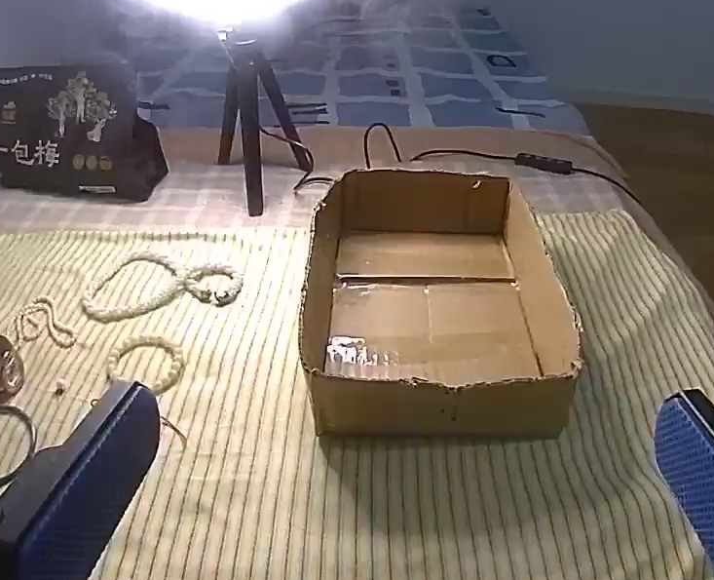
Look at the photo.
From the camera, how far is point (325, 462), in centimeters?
36.9

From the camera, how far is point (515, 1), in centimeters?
167.6

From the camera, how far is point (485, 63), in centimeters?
113.7

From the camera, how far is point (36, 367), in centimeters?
42.7

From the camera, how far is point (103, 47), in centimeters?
125.1

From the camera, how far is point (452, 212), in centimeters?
55.9

